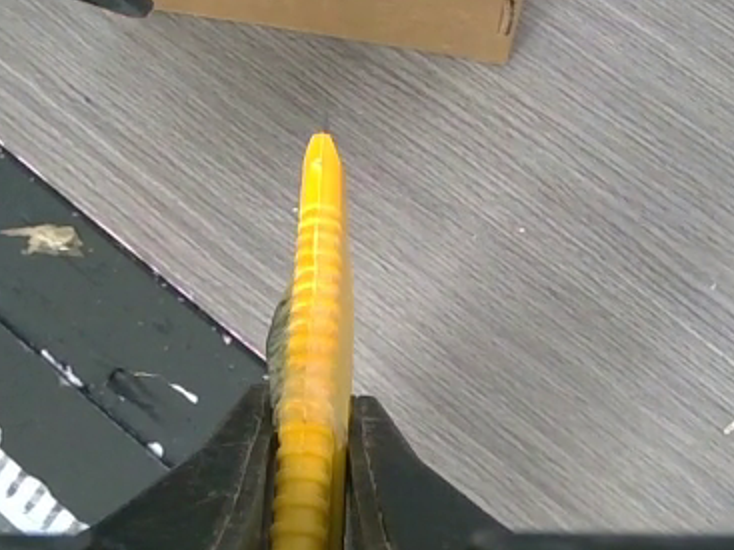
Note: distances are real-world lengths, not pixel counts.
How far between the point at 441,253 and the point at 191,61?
0.446 ft

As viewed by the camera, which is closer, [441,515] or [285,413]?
[441,515]

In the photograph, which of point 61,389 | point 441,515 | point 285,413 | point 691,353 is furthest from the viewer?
point 61,389

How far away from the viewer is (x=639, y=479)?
307mm

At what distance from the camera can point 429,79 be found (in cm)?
32.8

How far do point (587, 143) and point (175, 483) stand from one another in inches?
10.28

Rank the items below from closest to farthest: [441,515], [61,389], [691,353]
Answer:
[441,515] < [691,353] < [61,389]

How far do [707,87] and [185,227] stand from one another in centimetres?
21.7

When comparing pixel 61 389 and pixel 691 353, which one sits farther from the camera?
pixel 61 389

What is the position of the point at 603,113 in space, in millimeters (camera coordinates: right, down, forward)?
(93, -64, 319)

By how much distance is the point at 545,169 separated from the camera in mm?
320

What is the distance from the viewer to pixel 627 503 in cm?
30.6

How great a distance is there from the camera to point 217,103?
1.105 feet

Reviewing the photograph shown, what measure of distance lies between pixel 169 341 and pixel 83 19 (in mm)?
148

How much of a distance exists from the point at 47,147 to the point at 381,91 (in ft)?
0.492

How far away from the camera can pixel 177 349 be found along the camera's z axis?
331 millimetres

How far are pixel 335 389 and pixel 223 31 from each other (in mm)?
257

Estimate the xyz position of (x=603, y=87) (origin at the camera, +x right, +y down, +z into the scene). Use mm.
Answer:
(93, -74, 319)

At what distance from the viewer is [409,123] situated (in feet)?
1.073

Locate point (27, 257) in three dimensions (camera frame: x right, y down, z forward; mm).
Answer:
(-151, -8, 341)

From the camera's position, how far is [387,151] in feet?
1.074

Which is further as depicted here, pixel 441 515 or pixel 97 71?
pixel 97 71

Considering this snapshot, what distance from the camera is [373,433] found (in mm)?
117
